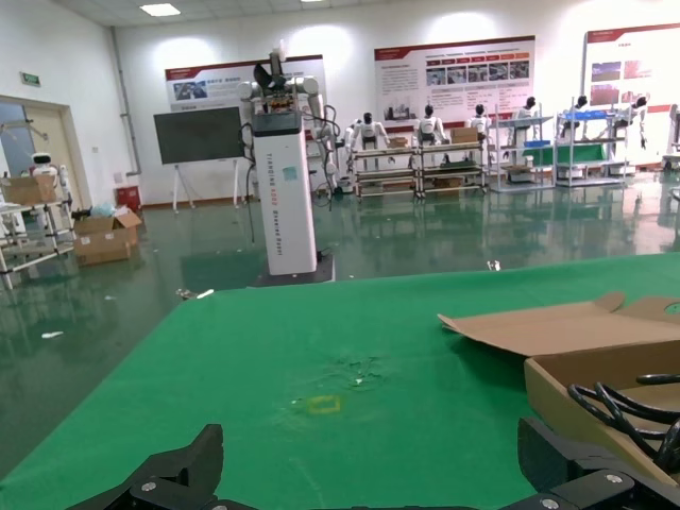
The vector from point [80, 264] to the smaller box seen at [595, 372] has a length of 4.73 m.
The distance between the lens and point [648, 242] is 3.37 m.
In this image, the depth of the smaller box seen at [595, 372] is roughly 0.47 m.
